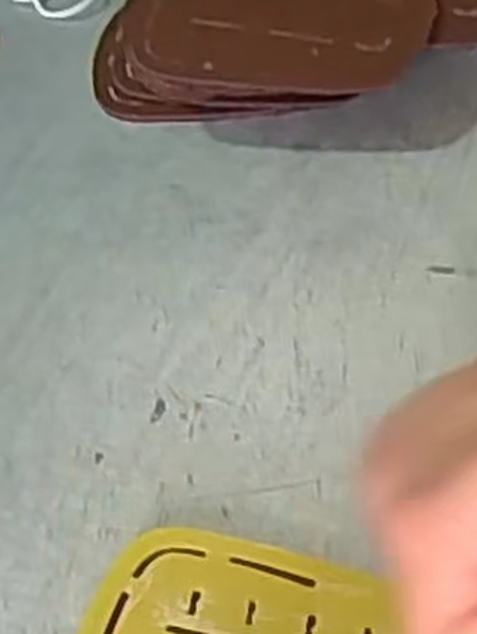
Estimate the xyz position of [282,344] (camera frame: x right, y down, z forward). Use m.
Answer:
(0.011, 0.007, 0.276)

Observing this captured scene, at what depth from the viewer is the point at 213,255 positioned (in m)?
0.300

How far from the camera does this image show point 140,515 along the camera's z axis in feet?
0.788

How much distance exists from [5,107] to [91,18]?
0.056 m

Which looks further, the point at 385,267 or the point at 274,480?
the point at 385,267

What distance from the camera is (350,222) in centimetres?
30.8

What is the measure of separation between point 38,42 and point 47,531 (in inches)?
7.92

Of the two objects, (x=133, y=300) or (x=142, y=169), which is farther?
(x=142, y=169)

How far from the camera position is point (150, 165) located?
329mm

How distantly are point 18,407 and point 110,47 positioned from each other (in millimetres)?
152

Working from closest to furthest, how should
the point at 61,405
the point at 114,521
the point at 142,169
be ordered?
the point at 114,521, the point at 61,405, the point at 142,169

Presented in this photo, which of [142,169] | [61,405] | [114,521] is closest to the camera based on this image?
[114,521]

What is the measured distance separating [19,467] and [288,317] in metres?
0.080

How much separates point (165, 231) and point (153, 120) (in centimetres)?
5.3

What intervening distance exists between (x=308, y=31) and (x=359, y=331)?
104 mm

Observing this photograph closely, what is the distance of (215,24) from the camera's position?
33.3cm

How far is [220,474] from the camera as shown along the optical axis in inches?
9.75

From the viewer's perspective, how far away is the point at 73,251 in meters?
0.303

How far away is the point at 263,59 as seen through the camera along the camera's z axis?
0.325 metres

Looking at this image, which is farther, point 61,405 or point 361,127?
point 361,127

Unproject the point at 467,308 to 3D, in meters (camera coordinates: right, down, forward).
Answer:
(0.058, -0.002, 0.281)

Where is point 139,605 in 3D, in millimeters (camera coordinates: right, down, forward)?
(-20, 60, 220)

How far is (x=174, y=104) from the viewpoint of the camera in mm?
345
